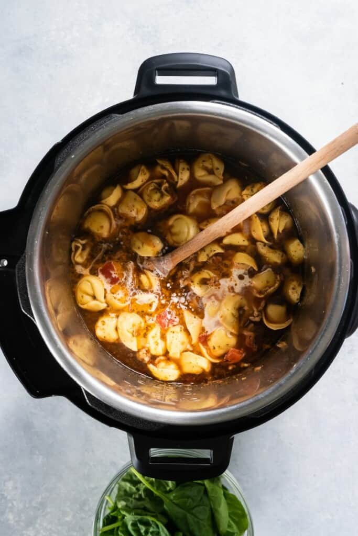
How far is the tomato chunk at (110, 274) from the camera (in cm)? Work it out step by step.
Opposite edges: (105, 262), (115, 284)
True size ≈ 2.1 cm
Size in the image = √((115 - 105)² + (284 - 262)²) = 24 px
Focal length ≈ 700 px
Distance from the camera = focal length · true size / size in the image = 700 · 2.1 / 24 = 61.2 cm
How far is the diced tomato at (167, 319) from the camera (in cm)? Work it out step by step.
Opposite edges: (156, 318), (179, 318)
True size ≈ 2.0 cm
Size in the image = 179 - 156 = 23 px
Distance from the camera = focal length · true size / size in the image = 700 · 2.0 / 23 = 60.9 cm
